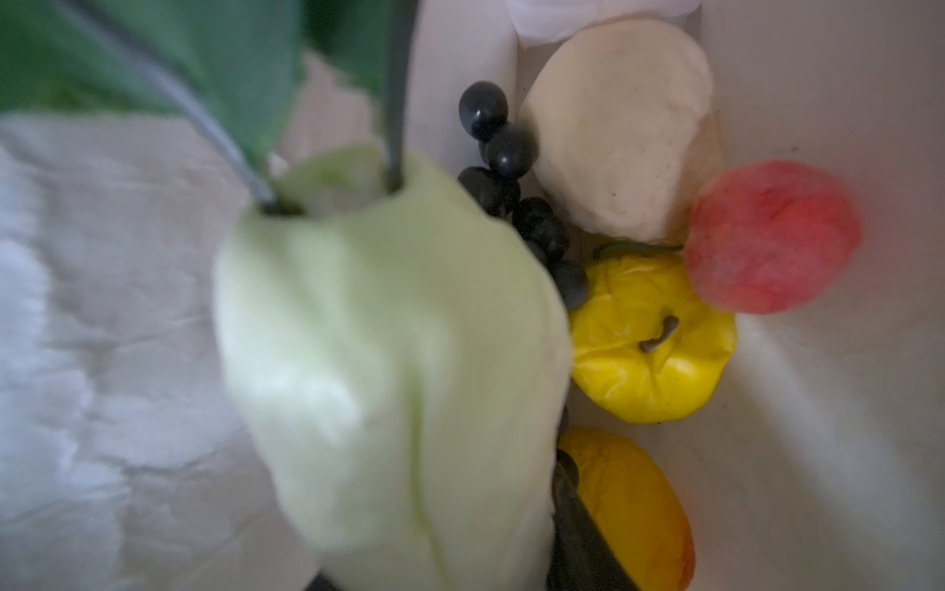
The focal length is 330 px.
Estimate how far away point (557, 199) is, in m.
0.125
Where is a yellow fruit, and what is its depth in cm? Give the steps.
Position in the image: (654, 386)
Opposite edges: (650, 254), (657, 421)
Apparent size = √((657 - 650)² + (421 - 254)²) = 167 px
Real size ≈ 6.1 cm
Distance = focal length · real size / apparent size = 330 · 6.1 / 167 = 12.1 cm
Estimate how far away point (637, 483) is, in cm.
14.4
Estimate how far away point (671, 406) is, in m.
0.125
